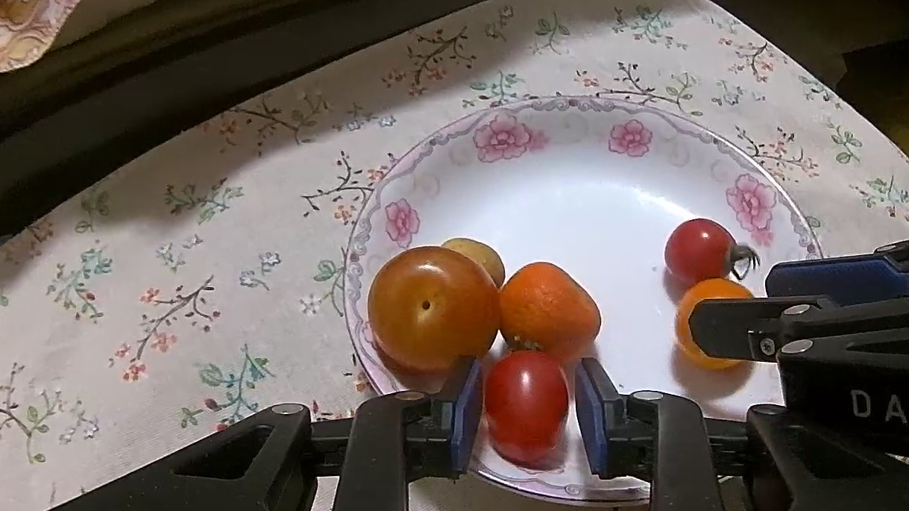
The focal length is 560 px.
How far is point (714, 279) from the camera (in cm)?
19.2
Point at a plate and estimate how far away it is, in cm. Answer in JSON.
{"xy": [563, 141], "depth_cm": 26.0}
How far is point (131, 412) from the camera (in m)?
0.175
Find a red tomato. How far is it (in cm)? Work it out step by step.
Pixel: (526, 406)
Edges: (526, 350), (526, 467)
Size in the image = 467 - 350 = 117 px
Physical size ≈ 3.6 cm
Depth = focal length · physical size / size in the image = 560 · 3.6 / 117 = 17.2 cm
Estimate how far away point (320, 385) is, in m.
0.198
